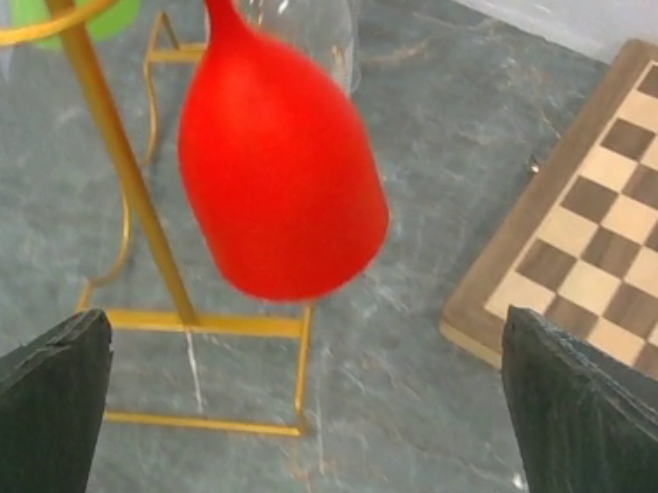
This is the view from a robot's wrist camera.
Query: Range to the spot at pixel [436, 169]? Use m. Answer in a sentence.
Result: The camera is separated from the spot at pixel [436, 169] by 0.570 meters.
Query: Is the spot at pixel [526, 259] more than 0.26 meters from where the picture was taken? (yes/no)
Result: yes
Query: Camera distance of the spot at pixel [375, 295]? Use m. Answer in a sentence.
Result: The distance from the camera to the spot at pixel [375, 295] is 0.519 meters.
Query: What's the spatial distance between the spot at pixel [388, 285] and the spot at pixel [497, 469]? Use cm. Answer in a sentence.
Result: In the real scene, the spot at pixel [388, 285] and the spot at pixel [497, 469] are separated by 14.1 centimeters, point to point.
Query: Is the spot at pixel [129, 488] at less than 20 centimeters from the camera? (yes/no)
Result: no
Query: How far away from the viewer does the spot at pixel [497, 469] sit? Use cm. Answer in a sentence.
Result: The spot at pixel [497, 469] is at a depth of 45.1 centimeters.
